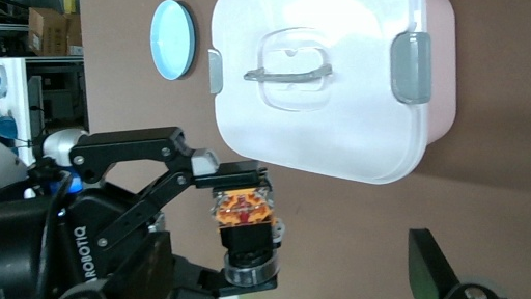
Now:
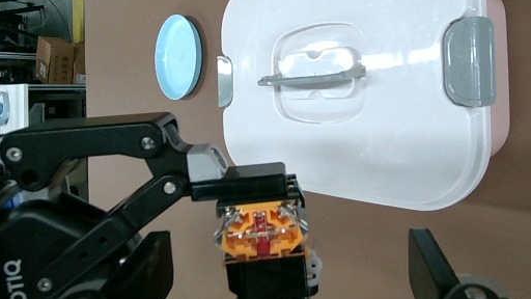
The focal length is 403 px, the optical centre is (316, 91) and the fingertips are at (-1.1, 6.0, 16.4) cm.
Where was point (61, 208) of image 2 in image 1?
[108, 193]
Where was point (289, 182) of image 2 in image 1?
[261, 173]
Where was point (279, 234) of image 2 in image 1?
[254, 209]
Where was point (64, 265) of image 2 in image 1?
[114, 230]
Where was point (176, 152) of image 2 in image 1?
[184, 156]
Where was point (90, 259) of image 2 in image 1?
[131, 226]
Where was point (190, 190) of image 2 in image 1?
[194, 181]
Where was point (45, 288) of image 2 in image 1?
[102, 244]
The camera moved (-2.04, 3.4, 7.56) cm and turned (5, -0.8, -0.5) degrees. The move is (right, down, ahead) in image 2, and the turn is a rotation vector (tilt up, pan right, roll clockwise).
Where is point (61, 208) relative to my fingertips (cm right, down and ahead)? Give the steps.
In image 1: (108, 193)
Lens distortion: small
Corrected for the turn = (108, 193) rotated by (-5, 0.8, 0.5) degrees = (109, 229)
Disparity in x = 109 − 61 = 48 px
Pixels from centre = 109 − 316 = -207 px
Depth = (focal length × move right − pixels from centre × move ahead) / disparity = (403 × (-2.04) − (-207) × 7.56) / 48 = (-822.12 − (-1564.92)) / 48 = 742.8 / 48 = 15.5 cm
Right of the camera ≈ -10.0 cm
Down from the camera ≈ 4.5 cm
Offset = (right, down, depth) − fingertips = (-10.0, 4.5, 15.5) − (-1.1, 6.0, 16.4) = (-8.9, -1.5, -0.9) cm
Between the fingers? no
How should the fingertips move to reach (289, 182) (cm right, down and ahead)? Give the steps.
In image 1: (261, 173)
Lens distortion: small
Corrected for the turn = (261, 173) rotated by (-5, 0.8, 0.5) degrees = (265, 210)
Disparity in y = 210 − 182 = 28 px
Pixels from centre = 210 − 91 = 119 px
Depth = (focal length × move down − pixels from centre × move ahead) / disparity = (403 × 3.4 − 119 × 7.56) / 28 = (1370.2 − 899.64) / 28 = 470.56 / 28 = 16.8 cm
Right of the camera = (x − centre x) × depth / focal length = (289 − 316) × 16.8 / 403 = -1.1 cm
Down from the camera = (y − centre y) × depth / focal length = (182 − 91) × 16.8 / 403 = 3.8 cm
Offset = (right, down, depth) − fingertips = (-1.1, 3.8, 16.8) − (-1.1, 6.0, 16.4) = (0.0, -2.2, 0.4) cm
Between the fingers? no
